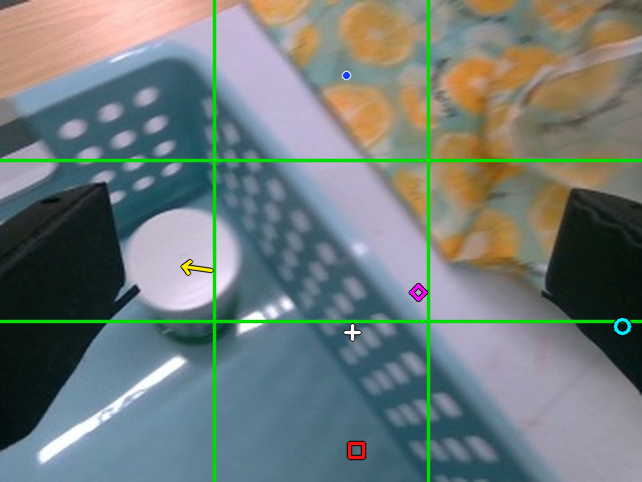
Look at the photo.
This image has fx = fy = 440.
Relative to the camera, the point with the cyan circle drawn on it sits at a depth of sixty-nine millimetres.
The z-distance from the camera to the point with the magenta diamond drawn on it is two hundred twenty-two millimetres.
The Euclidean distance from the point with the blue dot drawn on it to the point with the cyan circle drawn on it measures two hundred thirty millimetres.
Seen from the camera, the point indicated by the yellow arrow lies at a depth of one hundred fifty-four millimetres.
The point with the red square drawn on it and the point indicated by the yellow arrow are one hundred seven millimetres apart.
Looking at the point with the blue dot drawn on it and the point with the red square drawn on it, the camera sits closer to the point with the red square drawn on it.
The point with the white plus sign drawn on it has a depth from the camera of one hundred sixty-five millimetres.
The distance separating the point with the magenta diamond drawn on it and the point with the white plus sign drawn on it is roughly sixty-eight millimetres.
